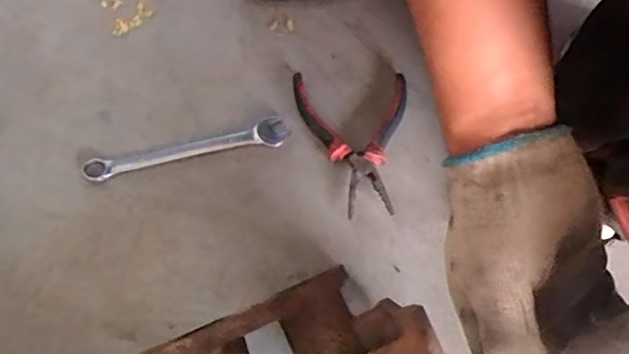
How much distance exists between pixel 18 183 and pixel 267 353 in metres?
0.27

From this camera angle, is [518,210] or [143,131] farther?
[143,131]

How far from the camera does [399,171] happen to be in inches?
19.17

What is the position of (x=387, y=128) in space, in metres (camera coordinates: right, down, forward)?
(0.067, -0.044, 0.486)

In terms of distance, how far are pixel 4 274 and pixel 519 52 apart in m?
0.43

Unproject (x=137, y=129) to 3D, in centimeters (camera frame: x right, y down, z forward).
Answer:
(-16.6, -4.4, 50.4)

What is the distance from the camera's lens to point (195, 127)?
503mm

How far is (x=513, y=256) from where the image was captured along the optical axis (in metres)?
0.25

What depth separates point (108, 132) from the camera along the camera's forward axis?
0.50 metres

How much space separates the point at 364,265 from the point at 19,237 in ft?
0.98

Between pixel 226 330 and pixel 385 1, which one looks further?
pixel 385 1

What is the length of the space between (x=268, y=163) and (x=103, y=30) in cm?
22.8

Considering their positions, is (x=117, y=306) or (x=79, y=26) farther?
(x=79, y=26)

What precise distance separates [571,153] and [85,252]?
14.99 inches

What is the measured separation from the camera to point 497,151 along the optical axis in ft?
0.87

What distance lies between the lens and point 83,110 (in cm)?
51.3

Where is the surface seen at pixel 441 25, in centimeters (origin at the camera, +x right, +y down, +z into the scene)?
(6.3, -7.5, 26.3)

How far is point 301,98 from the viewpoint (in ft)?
1.63

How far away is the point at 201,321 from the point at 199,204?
10.2cm

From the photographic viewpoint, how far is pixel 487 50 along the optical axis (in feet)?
0.86

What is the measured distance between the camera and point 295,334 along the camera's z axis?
0.37 metres

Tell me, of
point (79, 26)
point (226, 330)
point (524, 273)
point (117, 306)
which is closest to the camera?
point (524, 273)

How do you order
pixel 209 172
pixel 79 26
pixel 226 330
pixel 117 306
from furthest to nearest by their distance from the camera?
pixel 79 26 → pixel 209 172 → pixel 117 306 → pixel 226 330
